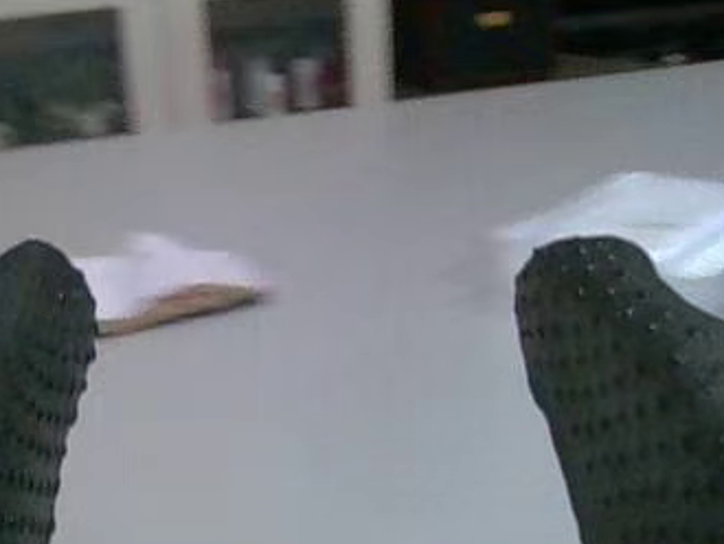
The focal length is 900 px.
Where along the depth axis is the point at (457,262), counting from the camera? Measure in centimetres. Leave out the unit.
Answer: 46.4
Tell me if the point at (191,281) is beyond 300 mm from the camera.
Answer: Yes.
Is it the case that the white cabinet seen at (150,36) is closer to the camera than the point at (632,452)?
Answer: No.
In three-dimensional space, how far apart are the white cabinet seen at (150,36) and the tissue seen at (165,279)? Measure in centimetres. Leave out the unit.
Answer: 79.2
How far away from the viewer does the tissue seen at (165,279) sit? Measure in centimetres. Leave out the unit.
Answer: 44.6
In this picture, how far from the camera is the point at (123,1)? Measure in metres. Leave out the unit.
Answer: 1.115
